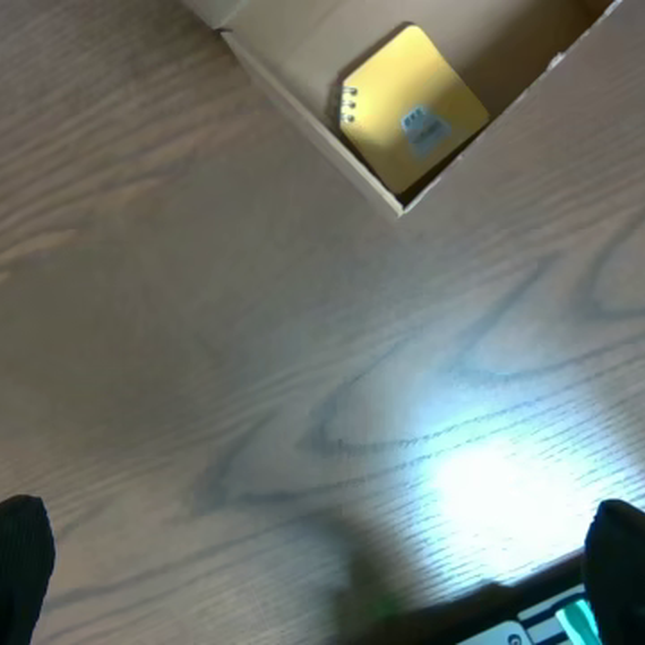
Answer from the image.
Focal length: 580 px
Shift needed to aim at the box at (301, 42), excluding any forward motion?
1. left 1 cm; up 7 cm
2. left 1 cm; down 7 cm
1. left 1 cm; up 7 cm

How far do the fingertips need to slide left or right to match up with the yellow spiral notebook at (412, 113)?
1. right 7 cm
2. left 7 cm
1. right 7 cm

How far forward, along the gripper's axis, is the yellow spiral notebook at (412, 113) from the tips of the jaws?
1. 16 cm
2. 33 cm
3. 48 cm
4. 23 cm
2. 33 cm

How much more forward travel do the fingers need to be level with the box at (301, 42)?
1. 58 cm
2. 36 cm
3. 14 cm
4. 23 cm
2. 36 cm

